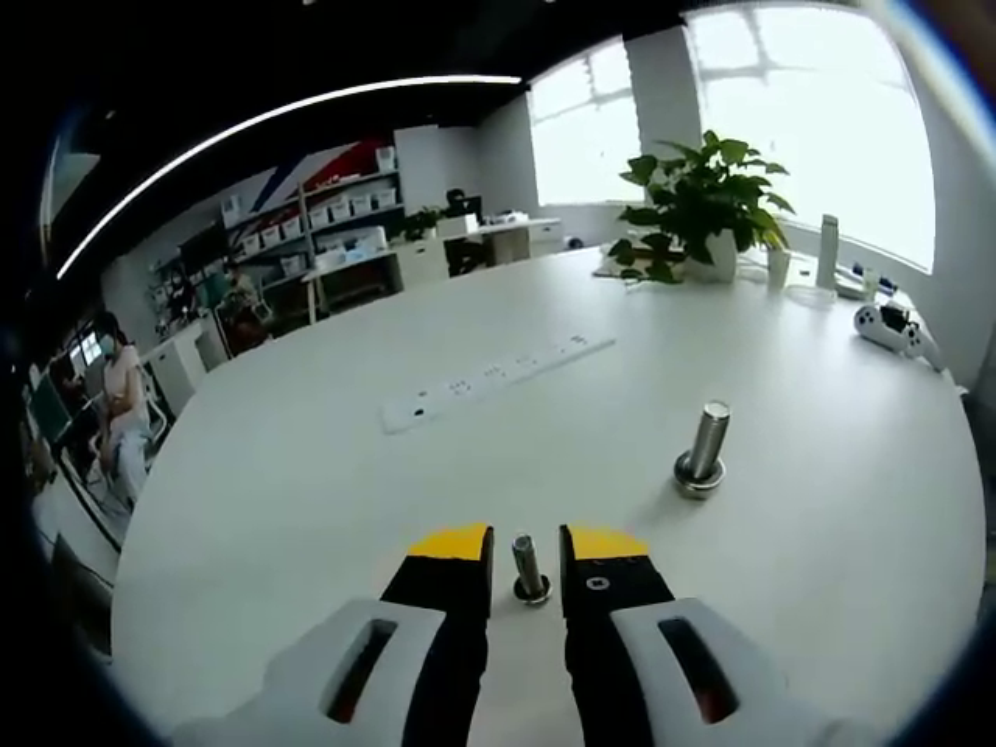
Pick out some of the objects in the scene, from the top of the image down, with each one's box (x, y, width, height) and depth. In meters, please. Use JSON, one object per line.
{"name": "green potted plant", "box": [608, 131, 186, 152], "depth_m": 0.487}
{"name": "white storage bin", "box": [375, 146, 22, 27], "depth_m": 3.953}
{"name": "white storage bin", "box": [374, 188, 23, 21], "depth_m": 4.194}
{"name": "white storage bin", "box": [350, 195, 22, 20], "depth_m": 4.065}
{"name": "white storage bin", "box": [327, 195, 25, 28], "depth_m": 3.899}
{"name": "white storage bin", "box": [308, 205, 23, 24], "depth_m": 3.791}
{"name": "green potted plant", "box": [391, 207, 53, 36], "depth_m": 3.030}
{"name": "white storage bin", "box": [437, 213, 41, 25], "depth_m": 3.034}
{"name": "white storage bin", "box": [282, 216, 20, 24], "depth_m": 3.593}
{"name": "white storage bin", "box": [261, 226, 21, 21], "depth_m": 3.453}
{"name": "white storage bin", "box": [280, 255, 23, 22], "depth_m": 3.800}
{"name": "white power strip", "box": [381, 333, 234, 101], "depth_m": 0.314}
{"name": "silver metal bolt", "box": [674, 400, 56, 98], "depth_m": 0.175}
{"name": "silver metal bolt", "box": [512, 534, 39, 71], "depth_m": 0.134}

